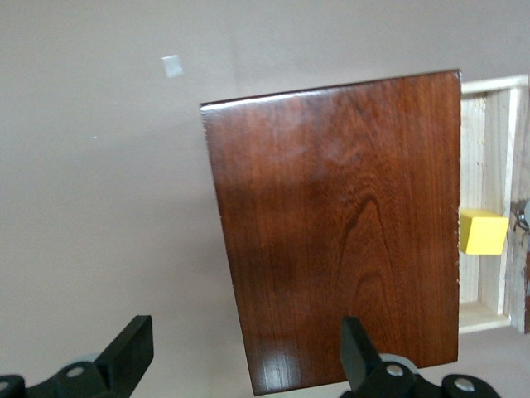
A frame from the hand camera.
Question: depth from camera for the block near <483, 228>
In cm, please.
Answer: Around 39.7 centimetres.

Question: Before approaching the block near <483, 228>, how far must I move horizontally and vertically to be lined up? In cm, please.
Answer: Right by 27.9 centimetres, up by 1.0 centimetres.

